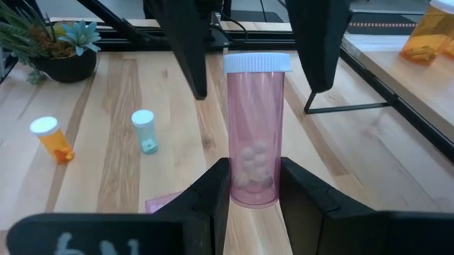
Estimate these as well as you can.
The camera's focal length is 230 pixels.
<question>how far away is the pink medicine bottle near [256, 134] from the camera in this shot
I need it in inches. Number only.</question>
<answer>3.6</answer>
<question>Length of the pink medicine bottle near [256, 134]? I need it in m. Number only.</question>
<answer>0.063</answer>
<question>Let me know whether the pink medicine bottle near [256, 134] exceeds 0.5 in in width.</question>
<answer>yes</answer>
